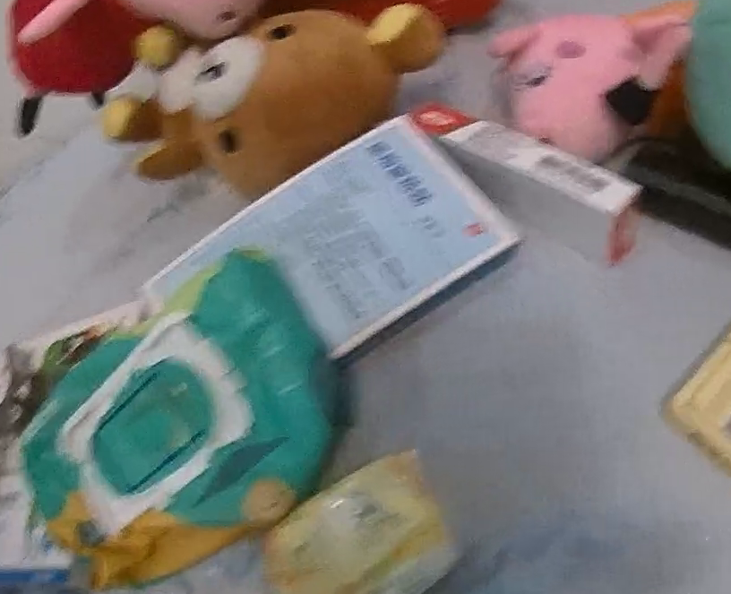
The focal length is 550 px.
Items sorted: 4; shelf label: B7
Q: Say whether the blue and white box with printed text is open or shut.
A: The box looks shut.
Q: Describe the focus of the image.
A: The image is blurry, so the printed text is hard to read.
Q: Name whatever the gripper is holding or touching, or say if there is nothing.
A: Nothing that can be seen.
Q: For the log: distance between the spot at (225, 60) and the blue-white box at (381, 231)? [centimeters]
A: 12.7 centimetres
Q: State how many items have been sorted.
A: 4 items have been sorted.
